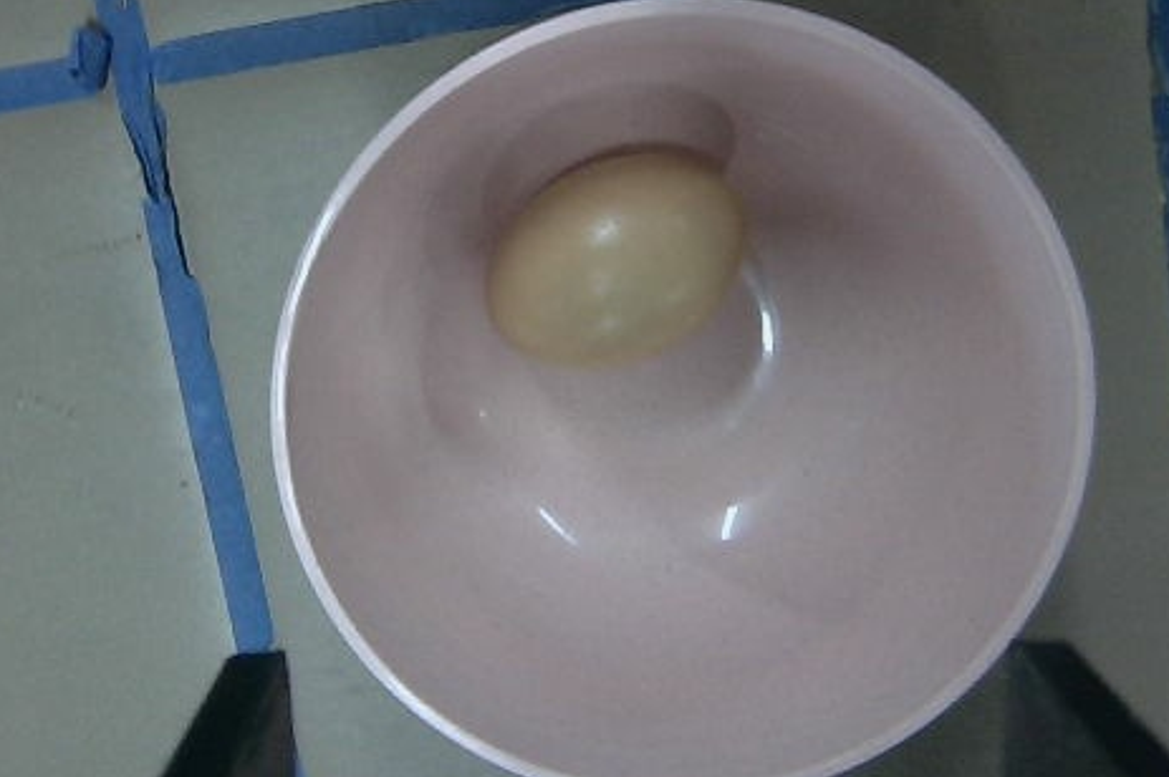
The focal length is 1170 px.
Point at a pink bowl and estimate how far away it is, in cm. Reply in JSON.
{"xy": [705, 571], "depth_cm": 26.7}
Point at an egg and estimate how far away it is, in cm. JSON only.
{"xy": [622, 256], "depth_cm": 24.4}
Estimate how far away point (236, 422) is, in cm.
28.1
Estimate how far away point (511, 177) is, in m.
0.25
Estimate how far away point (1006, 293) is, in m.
0.22
